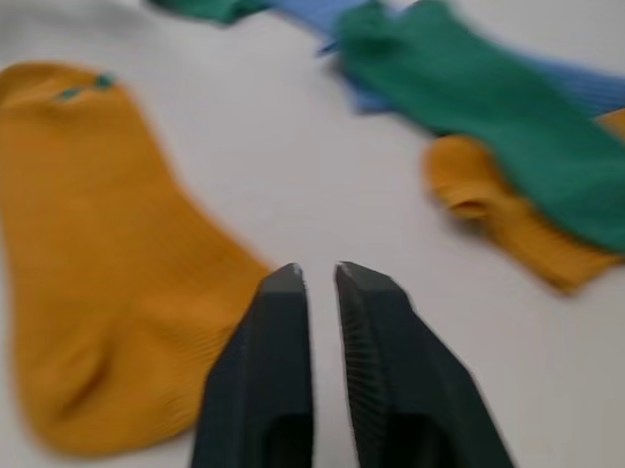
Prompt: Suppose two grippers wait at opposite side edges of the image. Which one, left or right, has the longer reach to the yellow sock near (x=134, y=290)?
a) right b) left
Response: a) right

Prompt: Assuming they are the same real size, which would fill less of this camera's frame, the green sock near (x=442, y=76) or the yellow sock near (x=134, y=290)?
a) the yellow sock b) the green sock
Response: b) the green sock

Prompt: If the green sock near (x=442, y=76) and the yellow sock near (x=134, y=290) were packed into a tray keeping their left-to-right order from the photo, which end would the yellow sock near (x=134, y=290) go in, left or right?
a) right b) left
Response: b) left

